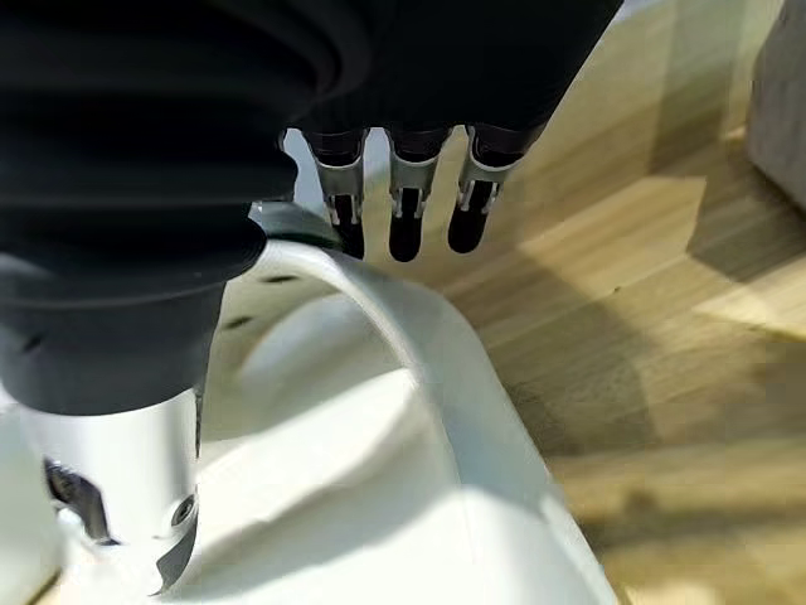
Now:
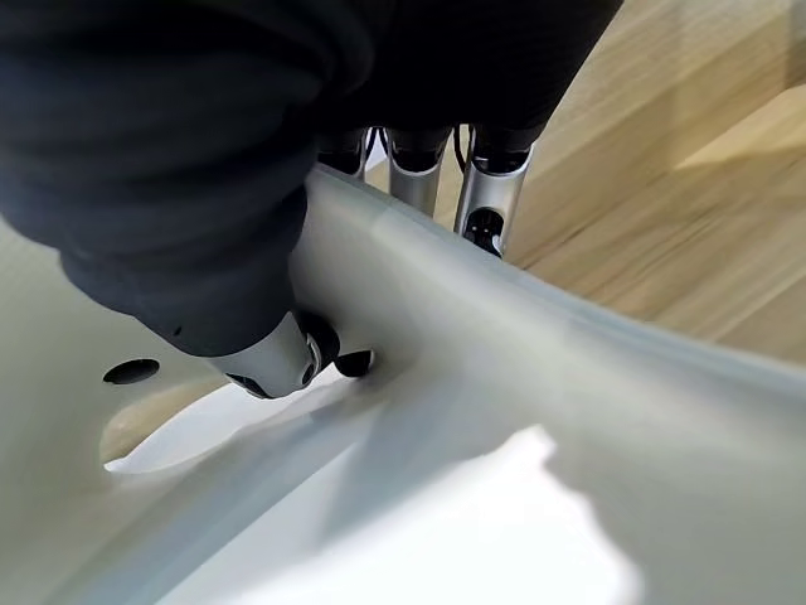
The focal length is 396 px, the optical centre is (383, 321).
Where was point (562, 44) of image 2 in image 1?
on the gripper
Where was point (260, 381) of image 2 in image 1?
on the gripper
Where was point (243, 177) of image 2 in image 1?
on the gripper
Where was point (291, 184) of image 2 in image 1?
on the gripper
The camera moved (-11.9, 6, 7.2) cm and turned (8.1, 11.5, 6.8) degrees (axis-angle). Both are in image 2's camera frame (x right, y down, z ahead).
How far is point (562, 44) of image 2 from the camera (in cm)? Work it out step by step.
Same point in image 1: it moves with the camera, so can't triangulate
Depth ≈ 6.6 cm
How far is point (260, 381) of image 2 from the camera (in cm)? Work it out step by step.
Same point in image 1: it moves with the camera, so can't triangulate
Depth ≈ 9.8 cm
